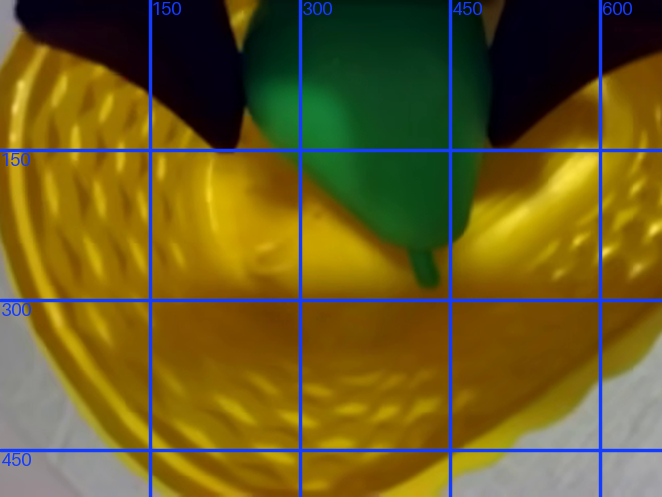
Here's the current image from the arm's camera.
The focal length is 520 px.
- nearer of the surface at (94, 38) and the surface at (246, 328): the surface at (94, 38)
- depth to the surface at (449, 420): 12.2 cm
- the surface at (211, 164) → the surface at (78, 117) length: 6.7 cm
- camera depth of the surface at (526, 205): 18.4 cm
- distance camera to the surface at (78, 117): 16.4 cm
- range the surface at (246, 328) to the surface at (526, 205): 11.7 cm
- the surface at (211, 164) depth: 21.9 cm
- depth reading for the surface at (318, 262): 20.6 cm
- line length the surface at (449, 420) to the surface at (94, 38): 11.3 cm
